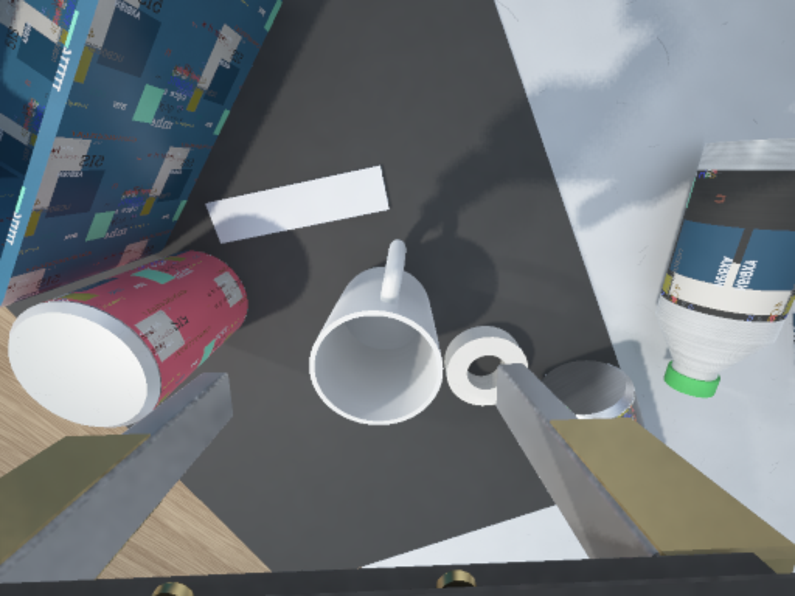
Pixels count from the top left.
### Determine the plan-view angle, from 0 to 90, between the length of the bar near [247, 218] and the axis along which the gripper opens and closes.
10 deg

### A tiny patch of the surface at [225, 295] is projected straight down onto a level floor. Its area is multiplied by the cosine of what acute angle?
90 deg

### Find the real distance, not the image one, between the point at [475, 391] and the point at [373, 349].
4 inches

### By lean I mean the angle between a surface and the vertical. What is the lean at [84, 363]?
90 deg

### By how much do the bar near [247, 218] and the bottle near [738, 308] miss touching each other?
8 inches

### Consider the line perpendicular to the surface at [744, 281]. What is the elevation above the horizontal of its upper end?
60 deg

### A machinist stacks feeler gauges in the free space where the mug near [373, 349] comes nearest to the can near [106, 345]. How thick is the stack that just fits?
3 inches

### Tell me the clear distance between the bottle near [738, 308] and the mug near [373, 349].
6 inches

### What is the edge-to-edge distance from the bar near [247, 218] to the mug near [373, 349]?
1 inch

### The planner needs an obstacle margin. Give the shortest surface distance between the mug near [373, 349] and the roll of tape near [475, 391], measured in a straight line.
1 inch

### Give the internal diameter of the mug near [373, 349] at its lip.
3 inches

